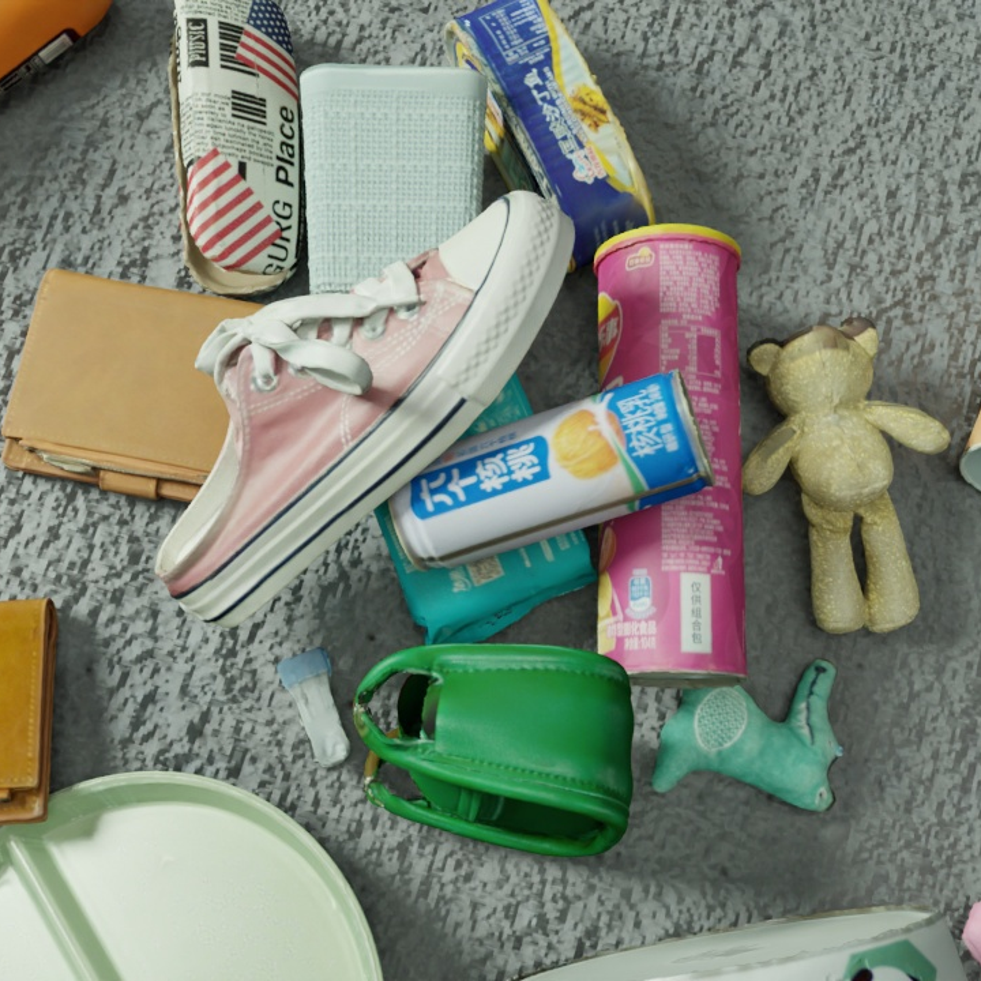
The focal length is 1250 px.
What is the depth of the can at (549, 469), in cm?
54.1
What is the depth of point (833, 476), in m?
0.589
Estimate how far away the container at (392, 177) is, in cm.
62.0
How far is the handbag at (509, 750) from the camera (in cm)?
54.8
